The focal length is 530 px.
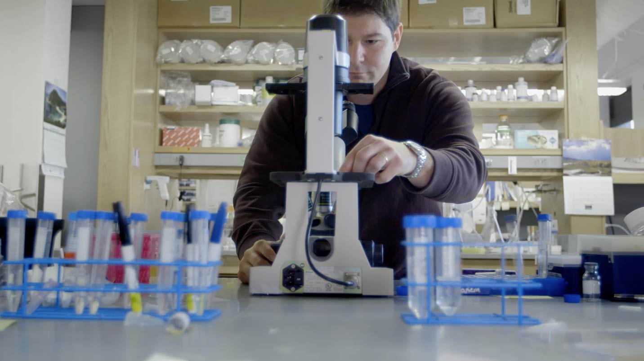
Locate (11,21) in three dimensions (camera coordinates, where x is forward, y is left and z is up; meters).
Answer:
(2.55, 1.50, 0.77)

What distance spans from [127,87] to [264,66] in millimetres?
745

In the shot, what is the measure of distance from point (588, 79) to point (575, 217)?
77 cm

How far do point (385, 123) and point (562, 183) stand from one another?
1.89 metres

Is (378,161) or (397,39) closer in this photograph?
(378,161)

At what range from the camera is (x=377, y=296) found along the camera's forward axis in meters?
0.94

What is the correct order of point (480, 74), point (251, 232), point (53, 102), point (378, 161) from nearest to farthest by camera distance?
point (378, 161) → point (251, 232) → point (53, 102) → point (480, 74)

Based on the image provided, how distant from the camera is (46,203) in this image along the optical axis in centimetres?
253

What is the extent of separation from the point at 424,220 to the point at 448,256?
0.06 m

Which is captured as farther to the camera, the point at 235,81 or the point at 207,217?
the point at 235,81

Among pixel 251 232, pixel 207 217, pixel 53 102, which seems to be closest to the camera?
pixel 207 217

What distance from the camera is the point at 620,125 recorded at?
6.37 m

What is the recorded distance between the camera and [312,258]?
93 centimetres

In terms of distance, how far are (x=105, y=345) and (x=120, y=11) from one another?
264cm

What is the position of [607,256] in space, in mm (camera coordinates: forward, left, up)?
(1029, -557, -147)

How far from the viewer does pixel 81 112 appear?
309 centimetres

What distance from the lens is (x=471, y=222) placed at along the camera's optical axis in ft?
9.76

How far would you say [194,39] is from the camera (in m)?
3.07

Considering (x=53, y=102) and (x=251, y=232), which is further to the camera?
(x=53, y=102)

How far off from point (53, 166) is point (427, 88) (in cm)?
198

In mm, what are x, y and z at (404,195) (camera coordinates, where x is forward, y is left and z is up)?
(1445, -224, -42)

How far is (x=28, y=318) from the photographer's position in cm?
69

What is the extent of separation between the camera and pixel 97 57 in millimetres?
3145
